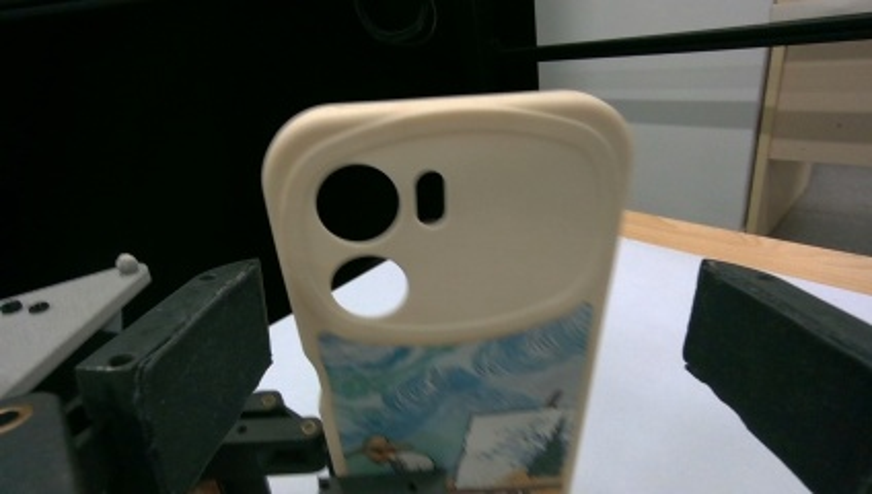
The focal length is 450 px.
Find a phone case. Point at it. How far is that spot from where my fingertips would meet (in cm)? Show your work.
Where the fingertips would meet: pixel (470, 272), depth ~ 11.2 cm
Phone case: pixel (455, 375), depth ~ 12.0 cm
Ahead = object depth - fingertip depth = 12.0 - 11.2 = 0.8 cm
Right of the fingertips ~ -0.3 cm
Down from the fingertips ~ 2.8 cm
Total distance = sqrt(ahead**2 + right**2 + down**2) = sqrt(0.8**2 + (-0.3)**2 + 2.8**2) = 2.9 cm
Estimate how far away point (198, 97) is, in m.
1.066
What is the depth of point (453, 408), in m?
0.126
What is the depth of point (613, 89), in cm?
147.9
